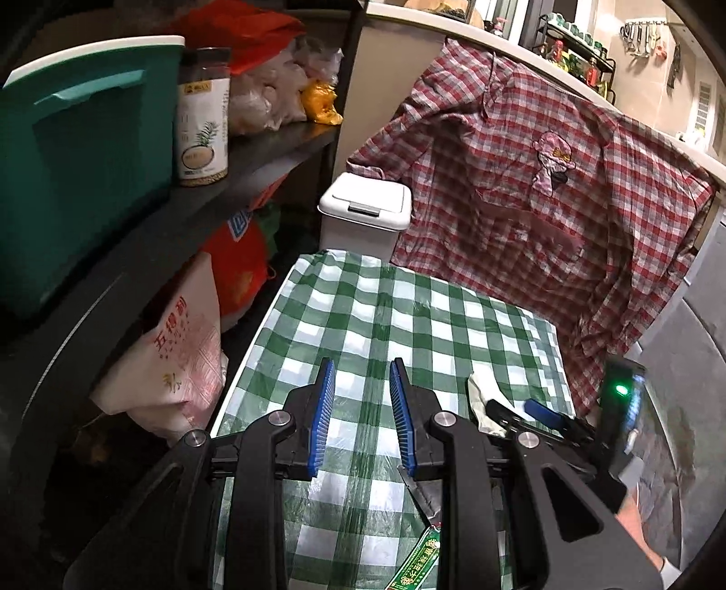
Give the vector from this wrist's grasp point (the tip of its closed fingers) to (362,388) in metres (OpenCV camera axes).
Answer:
(-0.001, 0.067, 0.166)

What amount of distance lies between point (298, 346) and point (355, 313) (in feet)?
0.305

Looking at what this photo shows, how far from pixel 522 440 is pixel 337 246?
585 mm

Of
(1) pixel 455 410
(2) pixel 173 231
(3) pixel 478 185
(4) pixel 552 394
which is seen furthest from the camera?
(3) pixel 478 185

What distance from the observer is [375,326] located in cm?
36.6

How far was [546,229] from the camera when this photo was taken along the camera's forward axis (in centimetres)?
55.7

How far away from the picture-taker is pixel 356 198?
0.574m

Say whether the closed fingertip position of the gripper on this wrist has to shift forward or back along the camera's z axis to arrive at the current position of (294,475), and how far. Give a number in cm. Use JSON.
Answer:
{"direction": "back", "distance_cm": 6.7}

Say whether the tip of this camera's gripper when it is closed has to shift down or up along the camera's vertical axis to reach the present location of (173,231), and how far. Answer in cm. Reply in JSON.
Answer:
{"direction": "up", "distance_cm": 8.8}

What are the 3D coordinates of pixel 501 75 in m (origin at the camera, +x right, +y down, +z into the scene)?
(0.335, -0.534, 0.455)

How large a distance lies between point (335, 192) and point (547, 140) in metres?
0.523

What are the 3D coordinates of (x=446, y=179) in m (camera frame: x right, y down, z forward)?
(0.220, -0.309, 0.673)

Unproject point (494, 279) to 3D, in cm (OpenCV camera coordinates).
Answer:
(38.1, -4.7, 74.9)

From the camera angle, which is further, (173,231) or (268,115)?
(268,115)

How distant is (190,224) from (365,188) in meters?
0.488

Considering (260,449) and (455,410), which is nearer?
(260,449)

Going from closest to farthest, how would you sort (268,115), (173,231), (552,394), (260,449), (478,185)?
(260,449)
(173,231)
(552,394)
(268,115)
(478,185)

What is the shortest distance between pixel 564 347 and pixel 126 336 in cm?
91.2

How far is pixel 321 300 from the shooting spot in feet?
1.239

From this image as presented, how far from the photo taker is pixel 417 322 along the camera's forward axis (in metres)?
0.388

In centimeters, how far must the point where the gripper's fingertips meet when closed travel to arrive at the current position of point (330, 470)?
16.1

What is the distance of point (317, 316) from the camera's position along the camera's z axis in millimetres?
359

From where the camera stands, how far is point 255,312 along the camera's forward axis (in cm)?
58.7

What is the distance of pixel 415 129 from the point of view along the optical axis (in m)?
0.580

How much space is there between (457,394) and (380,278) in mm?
210

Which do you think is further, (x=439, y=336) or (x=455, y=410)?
(x=439, y=336)

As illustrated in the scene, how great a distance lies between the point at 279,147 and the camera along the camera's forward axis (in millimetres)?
386
